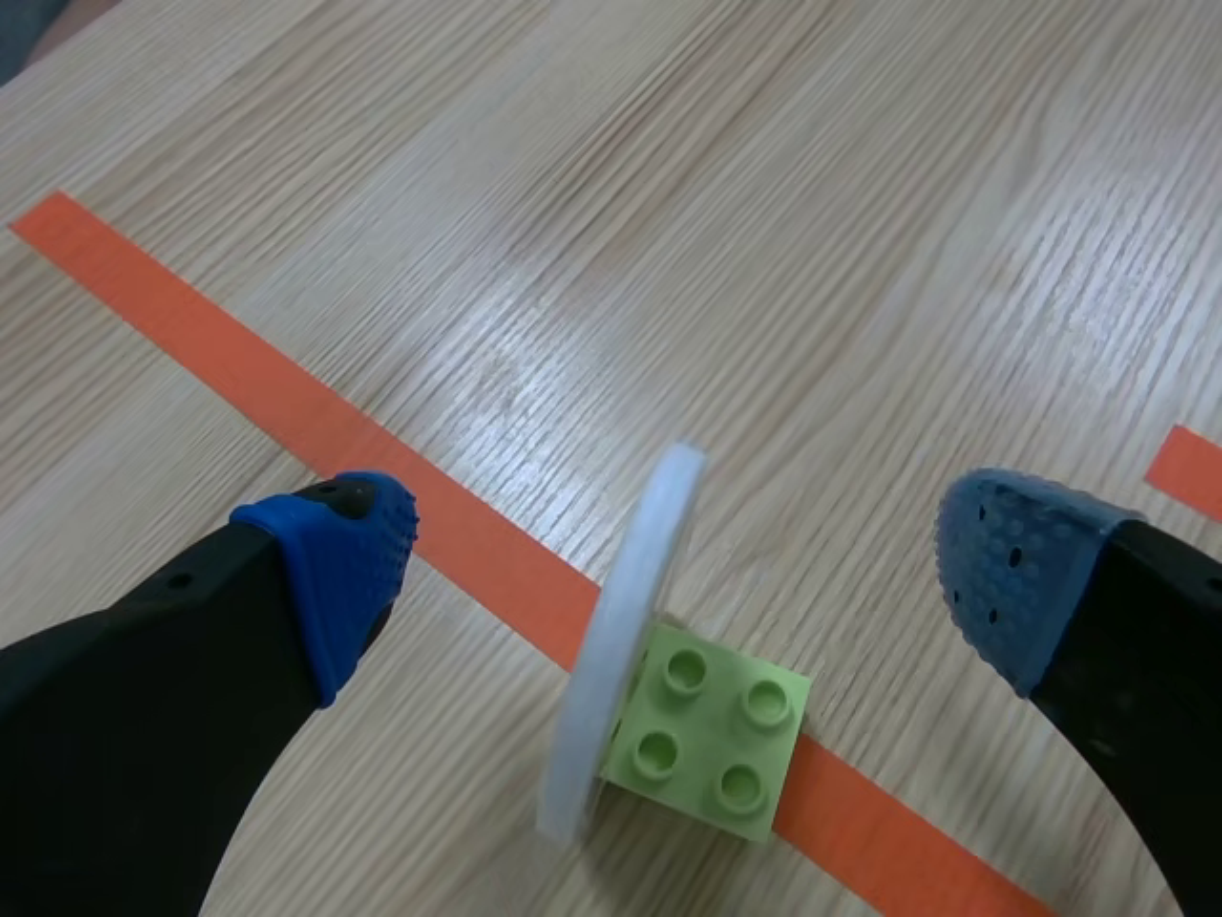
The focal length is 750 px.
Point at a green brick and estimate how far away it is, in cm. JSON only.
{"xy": [711, 717], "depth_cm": 14.8}
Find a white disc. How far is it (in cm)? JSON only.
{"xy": [617, 629], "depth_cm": 10.4}
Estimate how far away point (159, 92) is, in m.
0.268
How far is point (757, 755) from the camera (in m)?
0.145
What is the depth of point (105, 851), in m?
0.067
